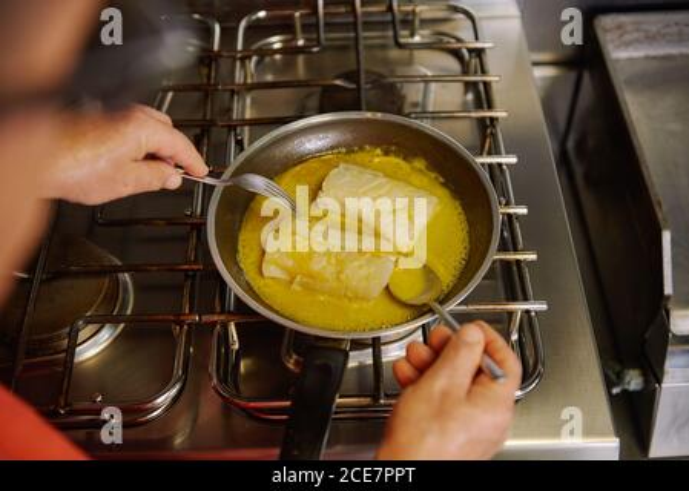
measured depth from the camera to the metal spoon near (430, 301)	93 cm
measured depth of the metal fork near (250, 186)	99 cm
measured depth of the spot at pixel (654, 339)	107 cm
